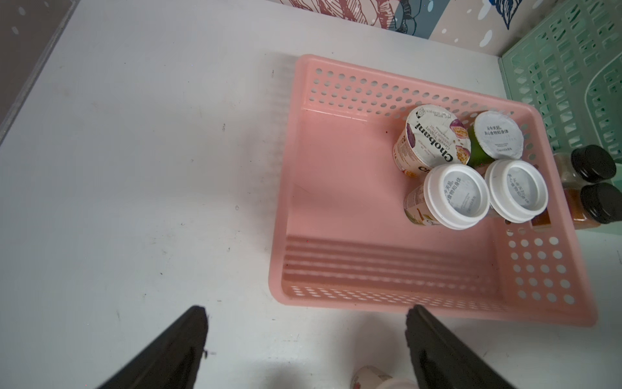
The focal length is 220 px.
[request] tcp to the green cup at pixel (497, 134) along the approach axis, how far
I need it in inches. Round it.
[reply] Estimated 9 in.
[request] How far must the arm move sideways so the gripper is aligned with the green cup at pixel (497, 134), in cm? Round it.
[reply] Should be 26 cm to the right.
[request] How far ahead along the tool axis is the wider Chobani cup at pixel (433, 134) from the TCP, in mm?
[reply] About 229 mm.
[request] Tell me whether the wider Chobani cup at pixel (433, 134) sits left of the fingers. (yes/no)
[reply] no
